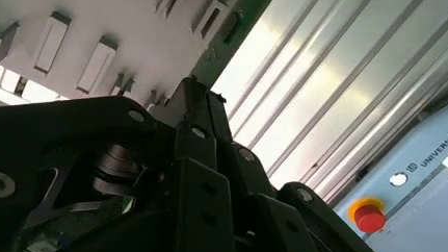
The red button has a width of 28 mm.
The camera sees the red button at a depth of 424 mm.
